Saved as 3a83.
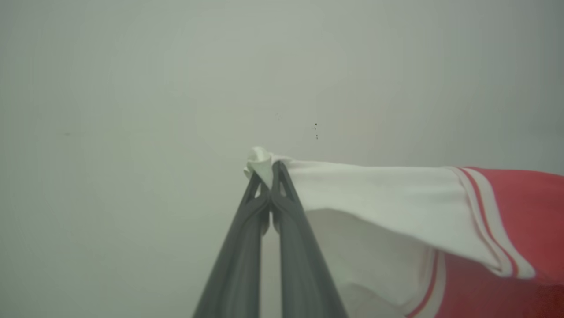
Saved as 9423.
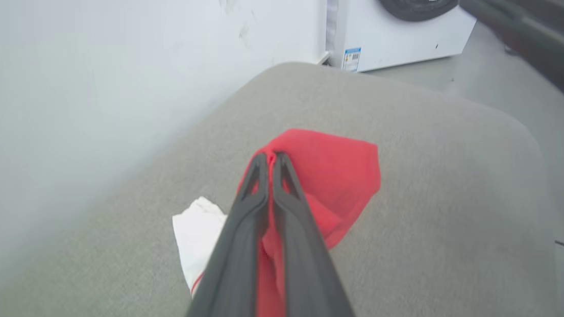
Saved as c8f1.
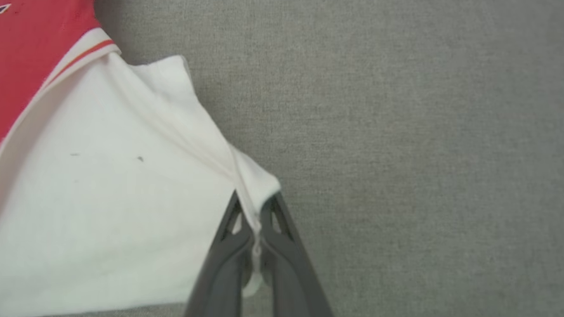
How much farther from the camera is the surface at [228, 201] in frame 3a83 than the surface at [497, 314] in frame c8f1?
30.6cm
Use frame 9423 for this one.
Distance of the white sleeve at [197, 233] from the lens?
about 27.7cm
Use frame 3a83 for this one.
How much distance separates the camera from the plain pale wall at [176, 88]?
about 44.6cm
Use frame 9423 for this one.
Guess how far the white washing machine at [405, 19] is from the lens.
about 99.9cm
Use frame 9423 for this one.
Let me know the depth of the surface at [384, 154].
about 36.0cm
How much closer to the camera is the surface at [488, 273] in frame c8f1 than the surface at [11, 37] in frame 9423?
14.0cm
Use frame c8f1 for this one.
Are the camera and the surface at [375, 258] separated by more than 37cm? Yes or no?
no
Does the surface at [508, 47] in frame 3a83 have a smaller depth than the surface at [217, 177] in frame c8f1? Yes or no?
no
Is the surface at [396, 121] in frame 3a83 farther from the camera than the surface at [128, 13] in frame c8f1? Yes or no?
yes
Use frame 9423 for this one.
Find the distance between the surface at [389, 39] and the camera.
about 107.6cm
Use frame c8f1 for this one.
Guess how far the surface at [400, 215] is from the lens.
about 17.4cm
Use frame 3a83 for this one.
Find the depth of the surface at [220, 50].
about 45.2cm
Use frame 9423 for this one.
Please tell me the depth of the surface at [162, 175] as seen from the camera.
about 36.6cm
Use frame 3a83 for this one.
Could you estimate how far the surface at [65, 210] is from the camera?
about 43.2cm
